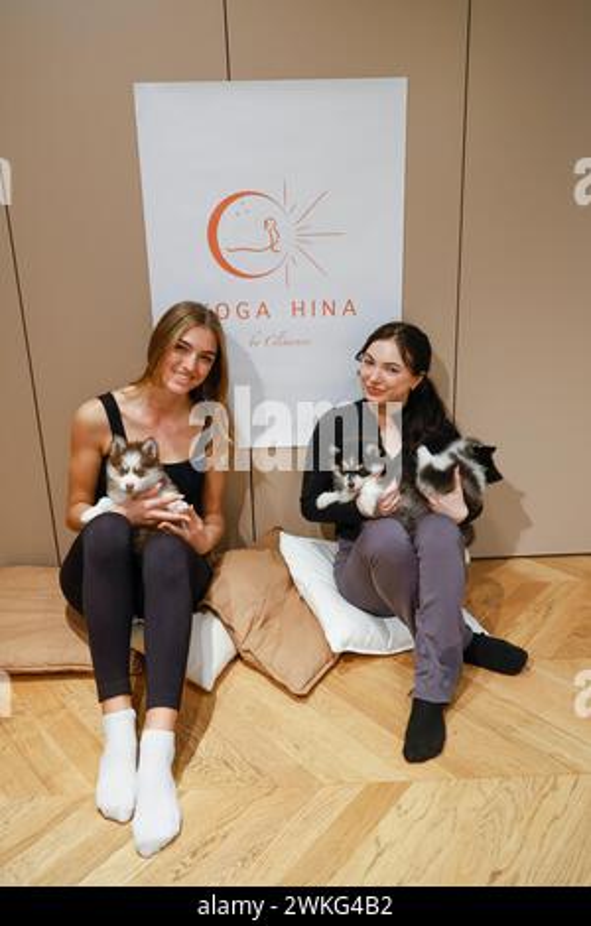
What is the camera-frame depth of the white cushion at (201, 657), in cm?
175.6
